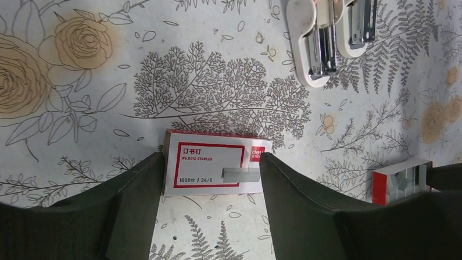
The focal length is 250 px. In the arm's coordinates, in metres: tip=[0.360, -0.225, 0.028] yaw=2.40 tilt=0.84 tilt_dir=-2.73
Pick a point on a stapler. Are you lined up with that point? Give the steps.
Stapler: at (315, 5)
Where the gripper would land if lowered vertically: (212, 154)
Gap right in the picture ≈ 0.063 m
Gap up in the picture ≈ 0.091 m
Picture right, in the arm's axes = (cos(yaw), sin(yaw)) = (cos(2.40), sin(2.40)) = (-0.737, 0.675)
Picture up, in the arm's axes = (-sin(yaw), cos(yaw)) = (-0.675, -0.737)
Move = gap right × picture right + gap up × picture up = 0.063 × (-0.737, 0.675) + 0.091 × (-0.675, -0.737) = (-0.108, -0.025) m
Target = tip + move = (0.360, -0.225) + (-0.108, -0.025) = (0.252, -0.250) m
Distance to move = √((-0.108)² + (-0.025)²) = 0.111 m
Lined up (within 0.02 m)? 0.111 ≥ 0.02, so no
